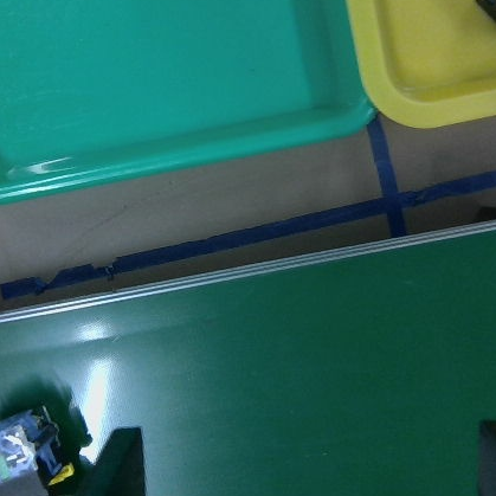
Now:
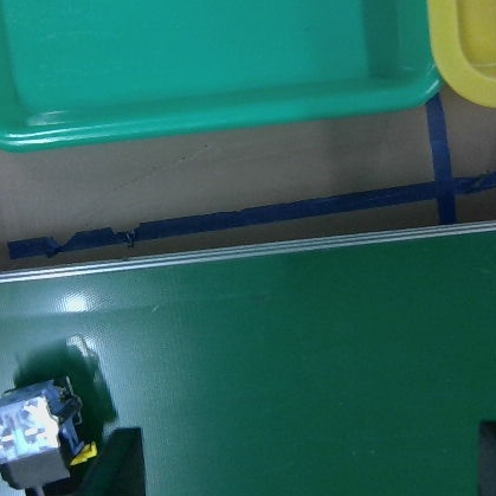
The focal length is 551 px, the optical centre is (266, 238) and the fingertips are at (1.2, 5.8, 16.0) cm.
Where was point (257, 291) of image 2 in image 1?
[217, 315]
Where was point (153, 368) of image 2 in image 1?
[122, 392]
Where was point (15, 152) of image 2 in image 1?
out of view
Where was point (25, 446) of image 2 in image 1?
[7, 471]
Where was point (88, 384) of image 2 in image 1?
[63, 411]
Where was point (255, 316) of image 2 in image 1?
[217, 338]
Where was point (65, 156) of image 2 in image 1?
[44, 204]
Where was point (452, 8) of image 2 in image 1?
[377, 42]
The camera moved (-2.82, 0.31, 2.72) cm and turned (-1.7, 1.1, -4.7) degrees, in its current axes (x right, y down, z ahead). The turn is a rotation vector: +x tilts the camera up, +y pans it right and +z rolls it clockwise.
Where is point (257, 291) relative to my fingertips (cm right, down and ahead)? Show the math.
In image 1: (217, 315)
Lens distortion: small
With the camera's turn undone = (217, 315) rotated by (1.7, -1.1, 4.7) degrees = (201, 294)
Shift in x = 201 - 257 = -56 px
Pixels from centre = 201 - 266 = -65 px
Depth = (focal length × move right - pixels from centre × move ahead) / shift = (551 × (-2.82) - (-65) × 2.72) / (-56) = (-1553.82 - (-176.8)) / (-56) = -1377.02 / (-56) = 24.6 cm
Right of the camera = (x - centre x) × depth / focal length = (257 - 266) × 24.6 / 551 = -0.4 cm
Down from the camera = (y - centre y) × depth / focal length = (291 - 238) × 24.6 / 551 = 2.4 cm
From the fingertips = (right, down, depth) - fingertips = (-0.4, 2.4, 24.6) - (1.2, 5.8, 16.0) = (-1.6, -3.4, 8.6) cm
Between the fingers? no
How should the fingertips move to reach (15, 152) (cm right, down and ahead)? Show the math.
In image 1: out of view, so can't triangulate
Estimated depth ≈ 28.0 cm
Right of the camera = (x - centre x) × depth / focal length = (15 - 266) × 28.0 / 551 = -12.8 cm
Down from the camera = (y - centre y) × depth / focal length = (152 - 238) × 28.0 / 551 = -4.4 cm
From the fingertips = (right, down, depth) - fingertips = (-12.8, -4.4, 28.0) - (1.2, 5.8, 16.0) = (-14.0, -10.2, 12.0) cm
Between the fingers? no
